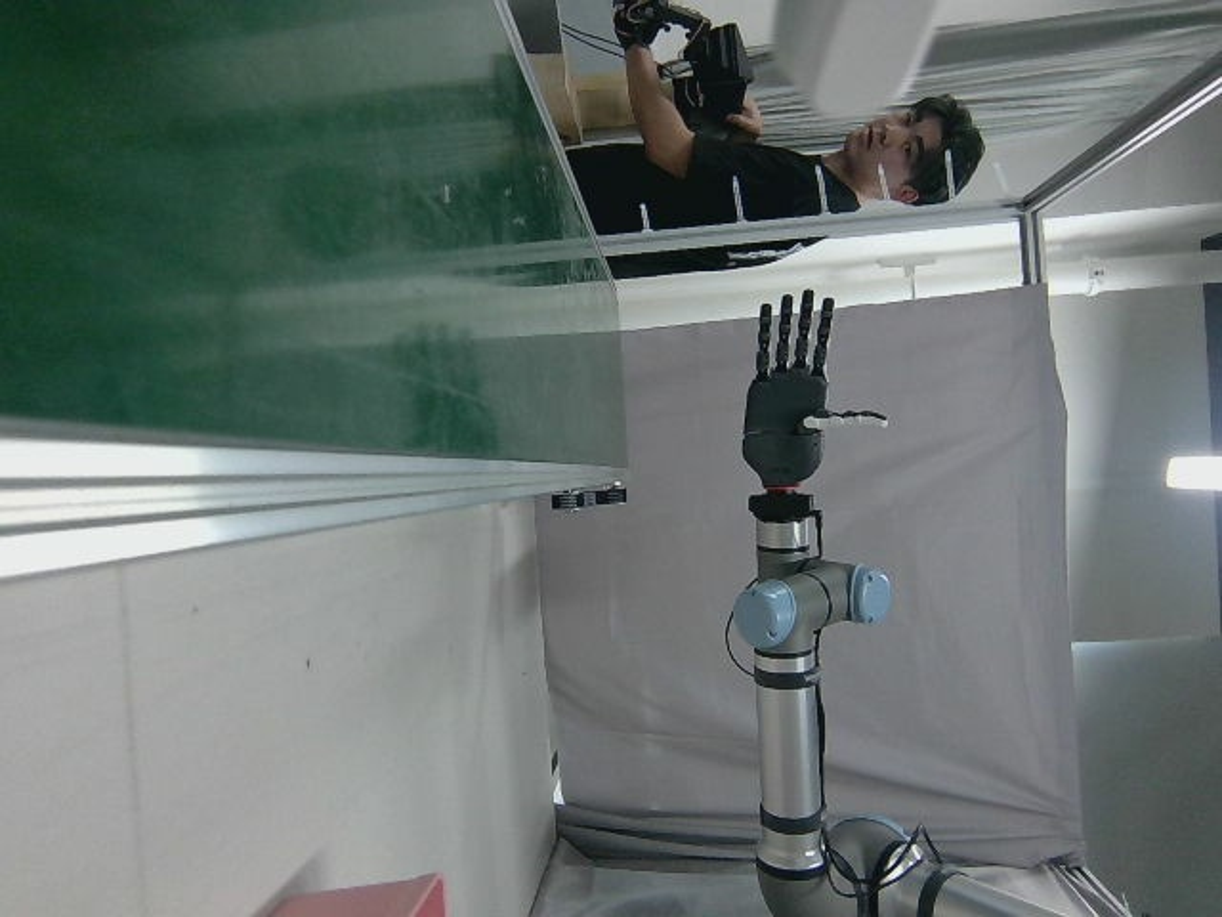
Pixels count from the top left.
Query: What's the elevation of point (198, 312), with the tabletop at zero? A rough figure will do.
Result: 21 cm
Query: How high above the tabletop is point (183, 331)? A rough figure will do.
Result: 21 cm
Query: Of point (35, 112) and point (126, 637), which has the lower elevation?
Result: Point (126, 637)
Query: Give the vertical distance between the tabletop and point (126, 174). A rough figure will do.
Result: 21 cm
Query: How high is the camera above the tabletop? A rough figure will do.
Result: 29 cm
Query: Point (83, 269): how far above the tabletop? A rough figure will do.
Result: 21 cm
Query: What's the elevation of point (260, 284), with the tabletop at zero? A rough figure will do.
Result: 21 cm
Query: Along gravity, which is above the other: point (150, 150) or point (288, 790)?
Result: Point (150, 150)
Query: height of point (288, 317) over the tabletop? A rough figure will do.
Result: 21 cm
